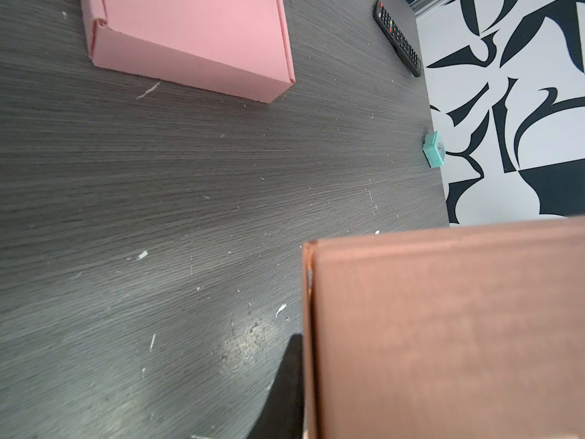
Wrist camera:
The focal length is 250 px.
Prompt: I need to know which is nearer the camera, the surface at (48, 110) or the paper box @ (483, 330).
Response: the paper box @ (483, 330)

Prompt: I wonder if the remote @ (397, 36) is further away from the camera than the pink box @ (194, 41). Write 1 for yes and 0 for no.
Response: 1

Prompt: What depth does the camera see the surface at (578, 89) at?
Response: ~46.7 centimeters

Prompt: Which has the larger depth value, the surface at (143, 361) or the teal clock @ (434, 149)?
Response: the teal clock @ (434, 149)

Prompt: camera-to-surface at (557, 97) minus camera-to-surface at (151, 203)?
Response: ~30.1 centimeters

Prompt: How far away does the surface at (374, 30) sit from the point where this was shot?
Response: ~45.1 centimeters

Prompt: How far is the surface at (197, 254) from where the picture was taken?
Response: ~20.9 centimeters

